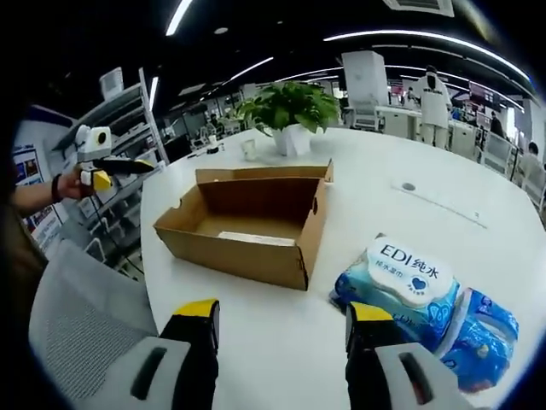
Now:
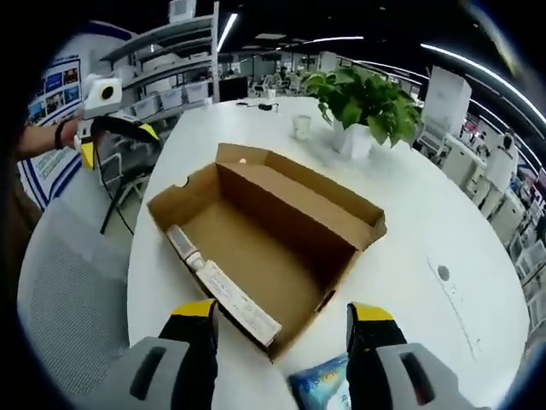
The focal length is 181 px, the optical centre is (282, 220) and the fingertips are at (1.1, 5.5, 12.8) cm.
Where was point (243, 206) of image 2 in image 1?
[229, 207]
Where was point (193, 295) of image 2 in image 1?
[207, 280]
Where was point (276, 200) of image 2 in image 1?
[253, 182]
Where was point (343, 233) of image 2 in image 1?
[306, 178]
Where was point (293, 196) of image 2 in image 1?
[263, 177]
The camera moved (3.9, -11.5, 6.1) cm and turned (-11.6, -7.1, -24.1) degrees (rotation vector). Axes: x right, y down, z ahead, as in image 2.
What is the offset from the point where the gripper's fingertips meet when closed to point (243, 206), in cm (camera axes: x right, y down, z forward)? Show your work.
Match in image 1: (229, 207)
Lens distortion: small
With the camera's turn undone = (229, 207) rotated by (11.6, 7.1, 24.1) degrees = (268, 154)
Parallax in y = 154 - 206 = -52 px
Pixels from centre = 154 - 220 = -66 px
Depth = (focal length * move down - pixels from centre * move ahead) / parallax = (181 * (-11.5) - (-66) * 6.1) / (-52) = (-2081.5 - (-402.6)) / (-52) = -1678.9 / (-52) = 32.3 cm
Right of the camera = (x - centre x) * depth / focal length = (243 - 282) * 32.3 / 181 = -7.0 cm
Down from the camera = (y - centre y) * depth / focal length = (206 - 220) * 32.3 / 181 = -2.5 cm
From the fingertips = (right, down, depth) - fingertips = (-7.0, -2.5, 32.3) - (1.1, 5.5, 12.8) = (-8.1, -8.0, 19.5) cm
If I closed now, would that point be between the fingertips? no
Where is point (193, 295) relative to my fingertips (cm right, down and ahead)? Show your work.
Match in image 1: (207, 280)
Lens distortion: too large to triangulate
Depth by eye: about 23.1 cm
Right of the camera: about -13.3 cm
Down from the camera: about 11.2 cm
From the fingertips = (right, down, depth) - fingertips = (-13.3, 11.2, 23.1) - (1.1, 5.5, 12.8) = (-14.4, 5.7, 10.3) cm
If I closed now, would that point be between the fingertips? no
